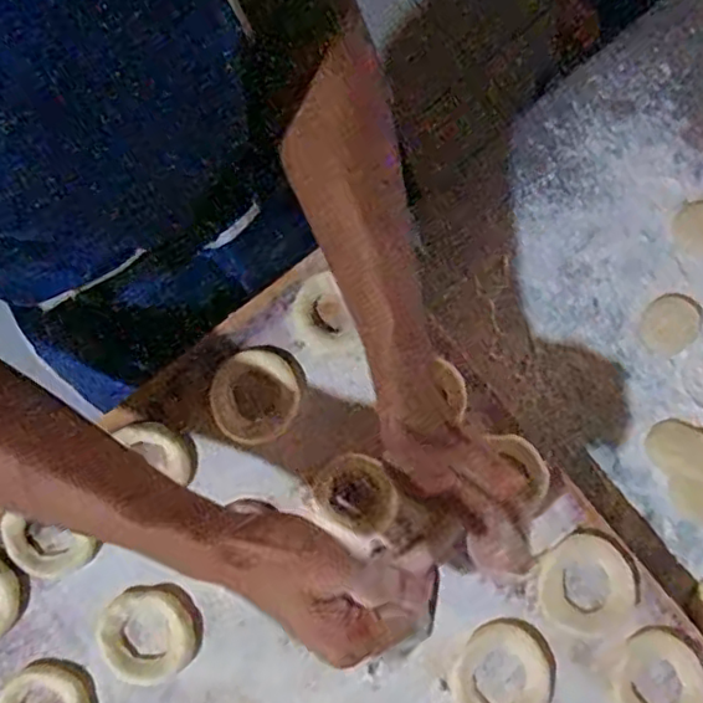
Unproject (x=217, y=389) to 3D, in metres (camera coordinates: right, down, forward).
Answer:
(-0.096, 0.027, 0.512)

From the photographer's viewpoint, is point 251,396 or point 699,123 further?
point 699,123

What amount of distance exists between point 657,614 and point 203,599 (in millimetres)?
312

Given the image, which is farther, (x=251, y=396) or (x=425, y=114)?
(x=425, y=114)

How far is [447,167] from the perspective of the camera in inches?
23.08

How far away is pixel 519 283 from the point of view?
0.564m

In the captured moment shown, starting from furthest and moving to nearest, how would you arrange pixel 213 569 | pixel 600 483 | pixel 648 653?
pixel 600 483, pixel 648 653, pixel 213 569

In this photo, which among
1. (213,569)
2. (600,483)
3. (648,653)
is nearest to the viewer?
(213,569)

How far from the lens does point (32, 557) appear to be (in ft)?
1.610

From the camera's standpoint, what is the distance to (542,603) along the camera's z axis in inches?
19.21

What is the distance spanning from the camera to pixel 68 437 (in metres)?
0.403

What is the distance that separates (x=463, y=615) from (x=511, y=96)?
407mm

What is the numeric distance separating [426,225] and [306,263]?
0.385ft

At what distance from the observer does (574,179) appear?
1.888 ft

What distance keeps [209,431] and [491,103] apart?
1.140 feet

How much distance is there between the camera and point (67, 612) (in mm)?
491

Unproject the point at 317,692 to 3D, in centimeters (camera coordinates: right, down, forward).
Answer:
(-2.3, 23.1, 48.3)

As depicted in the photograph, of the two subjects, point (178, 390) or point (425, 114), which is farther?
point (425, 114)

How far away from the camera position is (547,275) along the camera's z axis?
564 millimetres

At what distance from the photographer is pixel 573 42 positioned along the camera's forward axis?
58.6 centimetres

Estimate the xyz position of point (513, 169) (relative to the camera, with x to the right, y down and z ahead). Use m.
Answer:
(0.132, -0.148, 0.578)

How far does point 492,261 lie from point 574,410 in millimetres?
133

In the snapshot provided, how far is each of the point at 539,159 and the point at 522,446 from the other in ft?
0.787
